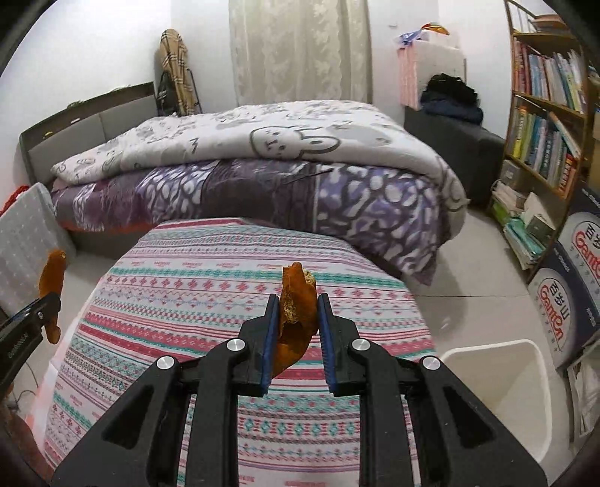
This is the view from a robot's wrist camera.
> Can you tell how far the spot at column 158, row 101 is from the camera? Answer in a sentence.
The distance between the lens and the spot at column 158, row 101 is 1673 millimeters.
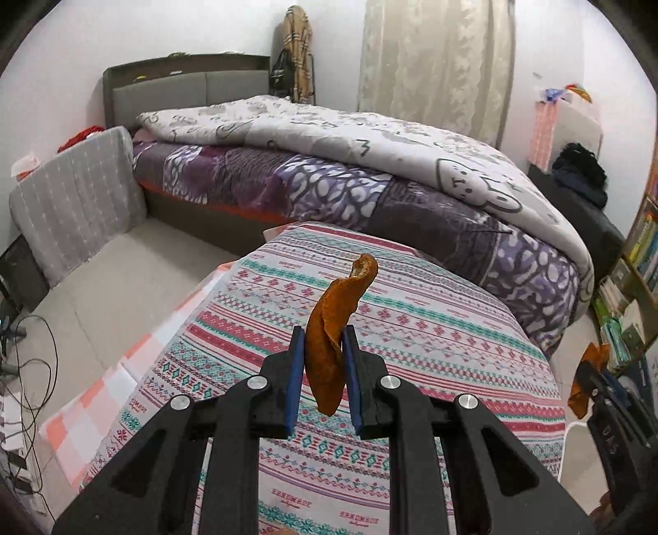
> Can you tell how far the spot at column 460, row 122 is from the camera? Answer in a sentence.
The distance between the lens and the spot at column 460, row 122 is 1759 millimeters.
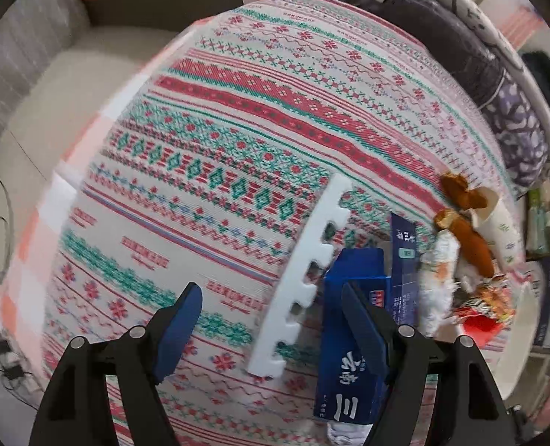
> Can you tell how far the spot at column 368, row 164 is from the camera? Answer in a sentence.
The distance between the lens and the spot at column 368, row 164 is 172 millimeters.
